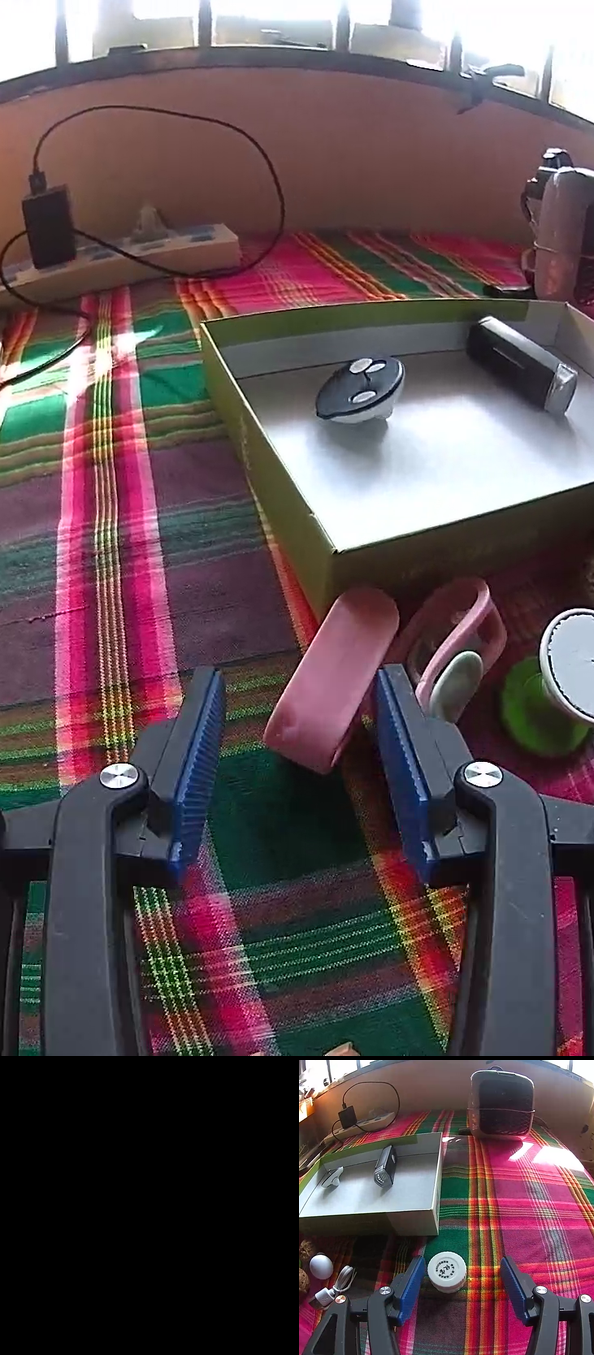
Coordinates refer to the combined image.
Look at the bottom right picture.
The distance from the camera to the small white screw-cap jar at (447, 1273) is 10.0 cm.
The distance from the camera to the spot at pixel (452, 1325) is 9.0 cm.
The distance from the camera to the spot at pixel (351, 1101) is 40.7 cm.
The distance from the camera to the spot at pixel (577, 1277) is 9.7 cm.
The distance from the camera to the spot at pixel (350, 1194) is 19.3 cm.
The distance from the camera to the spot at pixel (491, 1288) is 10.6 cm.
